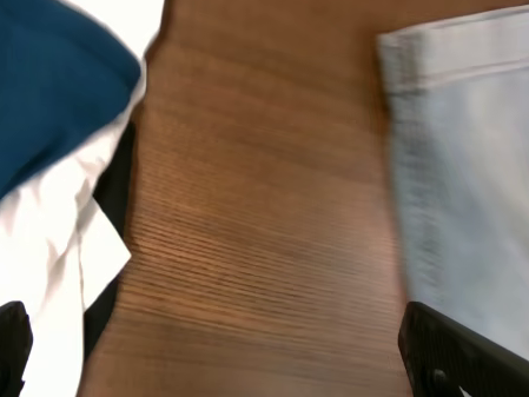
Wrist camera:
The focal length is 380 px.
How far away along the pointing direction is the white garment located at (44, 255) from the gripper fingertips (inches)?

That'd be 2.2 inches.

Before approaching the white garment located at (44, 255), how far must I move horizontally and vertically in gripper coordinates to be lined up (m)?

Shift 0.070 metres to the left and 0.021 metres down.

